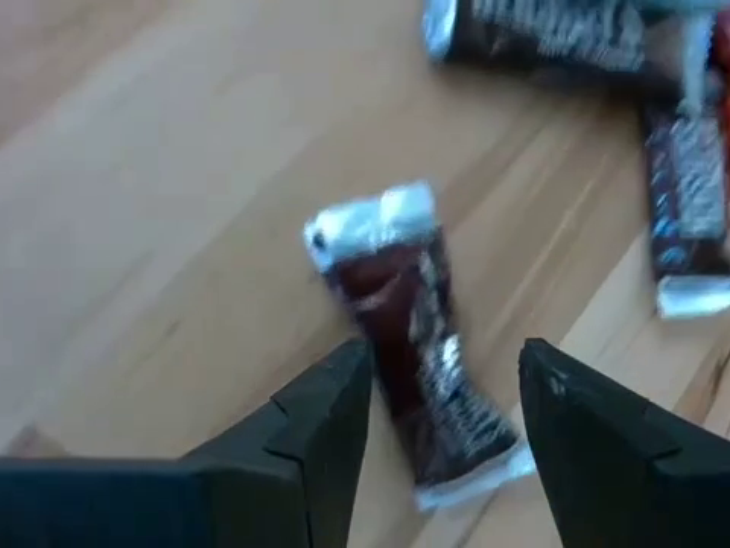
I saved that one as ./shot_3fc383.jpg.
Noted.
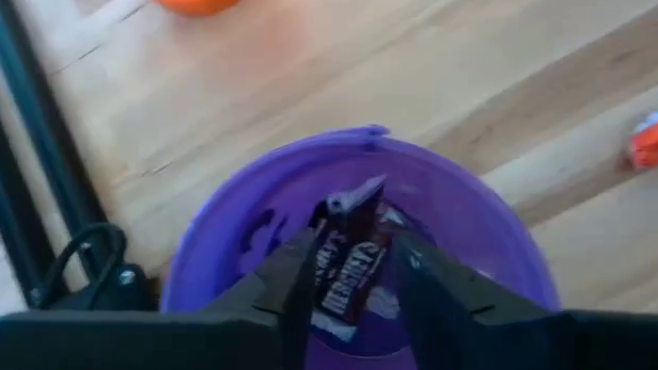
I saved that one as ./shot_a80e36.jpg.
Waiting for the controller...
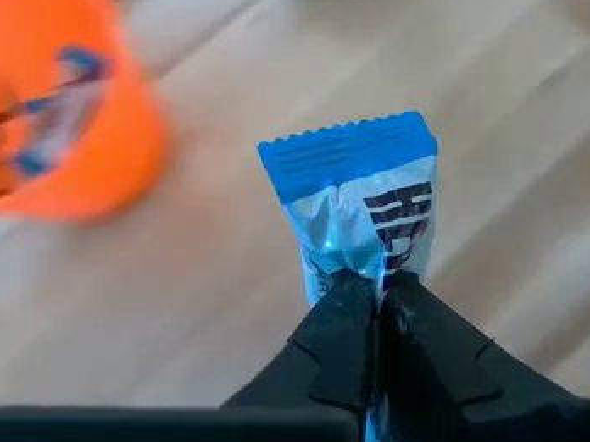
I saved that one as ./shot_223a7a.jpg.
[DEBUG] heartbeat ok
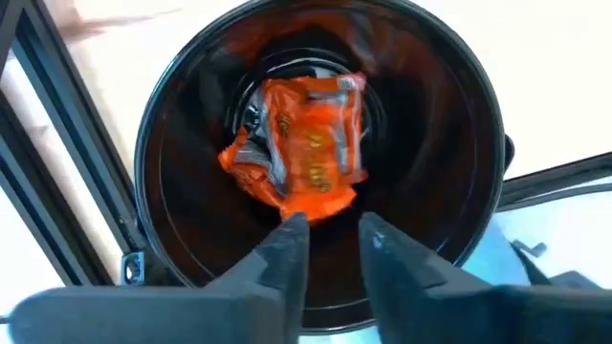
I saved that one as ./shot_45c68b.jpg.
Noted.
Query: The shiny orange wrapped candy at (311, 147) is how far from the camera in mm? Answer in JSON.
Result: {"estimate_mm": 192}
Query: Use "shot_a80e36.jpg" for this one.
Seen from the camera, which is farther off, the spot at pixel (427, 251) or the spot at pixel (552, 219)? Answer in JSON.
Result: {"estimate": "spot at pixel (552, 219)"}
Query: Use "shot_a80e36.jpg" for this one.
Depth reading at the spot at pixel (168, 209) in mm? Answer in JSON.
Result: {"estimate_mm": 266}
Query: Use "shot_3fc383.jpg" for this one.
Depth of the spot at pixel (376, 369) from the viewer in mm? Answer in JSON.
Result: {"estimate_mm": 116}
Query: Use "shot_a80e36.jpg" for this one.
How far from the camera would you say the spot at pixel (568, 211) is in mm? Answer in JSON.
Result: {"estimate_mm": 221}
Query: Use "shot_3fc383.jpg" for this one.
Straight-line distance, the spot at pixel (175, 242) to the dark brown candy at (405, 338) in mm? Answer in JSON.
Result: {"estimate_mm": 58}
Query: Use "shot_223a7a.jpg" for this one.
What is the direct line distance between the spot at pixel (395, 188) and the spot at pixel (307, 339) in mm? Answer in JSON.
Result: {"estimate_mm": 37}
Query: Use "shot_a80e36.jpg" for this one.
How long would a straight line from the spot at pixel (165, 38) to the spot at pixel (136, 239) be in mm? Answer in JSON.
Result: {"estimate_mm": 161}
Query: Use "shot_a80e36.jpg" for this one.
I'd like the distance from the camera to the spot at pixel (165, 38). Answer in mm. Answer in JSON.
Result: {"estimate_mm": 274}
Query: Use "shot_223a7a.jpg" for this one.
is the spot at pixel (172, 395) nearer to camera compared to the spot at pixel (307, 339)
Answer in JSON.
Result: {"estimate": false}
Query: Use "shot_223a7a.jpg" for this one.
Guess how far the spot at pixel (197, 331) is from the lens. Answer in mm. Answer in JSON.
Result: {"estimate_mm": 351}
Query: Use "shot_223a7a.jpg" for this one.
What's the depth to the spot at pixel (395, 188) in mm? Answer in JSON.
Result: {"estimate_mm": 100}
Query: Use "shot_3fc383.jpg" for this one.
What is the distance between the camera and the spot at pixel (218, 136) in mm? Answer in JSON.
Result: {"estimate_mm": 121}
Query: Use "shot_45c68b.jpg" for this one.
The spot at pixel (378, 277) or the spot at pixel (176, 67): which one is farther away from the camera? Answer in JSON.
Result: {"estimate": "spot at pixel (176, 67)"}
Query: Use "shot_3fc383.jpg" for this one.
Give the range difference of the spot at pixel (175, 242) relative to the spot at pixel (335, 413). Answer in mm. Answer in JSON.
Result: {"estimate_mm": 47}
